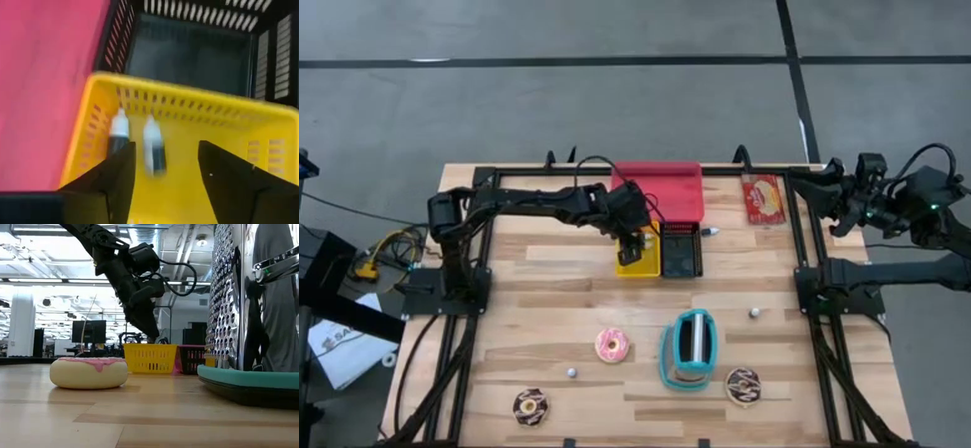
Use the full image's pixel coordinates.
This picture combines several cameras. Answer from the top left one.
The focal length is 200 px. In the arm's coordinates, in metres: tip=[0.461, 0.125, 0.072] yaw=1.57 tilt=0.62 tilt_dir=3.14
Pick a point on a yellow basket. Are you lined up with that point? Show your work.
Yellow basket: pixel (232, 137)
Going straight down, the gripper lands at: (164, 156)
Error right in the picture ≈ 0.063 m
Error up in the picture ≈ 0.018 m
Picture right, in the arm's axes = (cos(yaw), sin(yaw)) = (cos(1.57), sin(1.57)) = (0.001, 1.000)
Picture up, in the arm's axes = (-sin(yaw), cos(yaw)) = (-1.000, 0.001)
Move = error right × picture right + error up × picture up = 0.063 × (0.001, 1.000) + 0.018 × (-1.000, 0.001) = (-0.018, 0.063) m
New position = tip + move = (0.461, 0.125) + (-0.018, 0.063) = (0.443, 0.188) m
Length of the move = √((-0.018)² + 0.063²) = 0.066 m
Lined up (within 0.02 m)? 0.066 ≥ 0.02, so no
